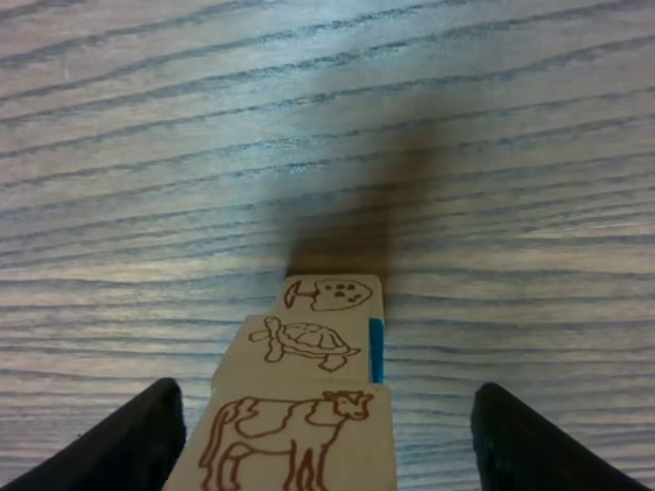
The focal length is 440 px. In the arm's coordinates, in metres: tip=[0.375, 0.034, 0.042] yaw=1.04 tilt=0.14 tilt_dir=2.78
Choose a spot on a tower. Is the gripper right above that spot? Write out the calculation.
Tower: pixel (314, 340)
Spot straight below the gripper: (342, 308)
Error right in the image ≈ -0.004 m
Error up in the image ≈ 0.011 m (measured parallel to the ground, though from here the point appears below the landing spot)
Image right, in the arm's axes = (cos(yaw), sin(yaw)) = (cos(1.04), sin(1.04)) = (0.506, 0.862)
Image up, in the arm's axes = (-sin(yaw), cos(yaw)) = (-0.862, 0.506)
Move = error right · image right + error up · image up = -0.004 · (0.506, 0.862) + 0.011 · (-0.862, 0.506) = (-0.012, 0.002) m
New position = tip + move = (0.375, 0.034) + (-0.012, 0.002) = (0.363, 0.036) m
Distance to move = √((-0.012)² + 0.002²) = 0.012 m
Lined up (within 0.02 m)? 0.012 < 0.02, so yes
